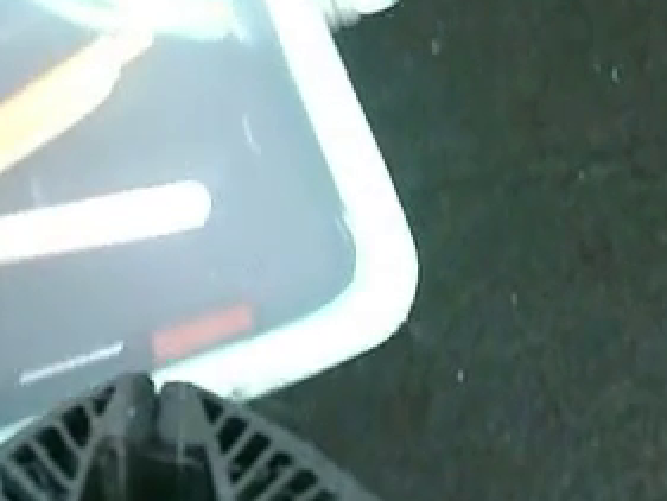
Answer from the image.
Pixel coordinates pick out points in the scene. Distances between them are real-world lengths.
Measured point to point, the spot at pixel (440, 77) and the spot at pixel (471, 274) are 6 cm apart.
Measured point to point, the spot at pixel (540, 378) and the spot at pixel (625, 430) are 2 cm apart.
Measured point to point, the spot at pixel (188, 160) and the spot at pixel (461, 333) are 9 cm apart.
The distance between the lens and the spot at pixel (471, 274) is 28 cm.
